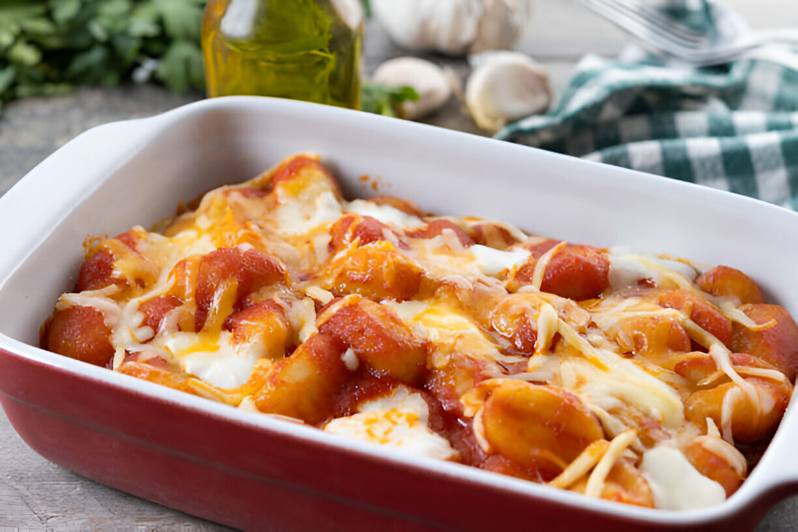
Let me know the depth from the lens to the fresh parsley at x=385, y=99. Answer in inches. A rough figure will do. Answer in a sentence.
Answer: The estimated depth of the fresh parsley at x=385, y=99 from the camera is 20 inches.
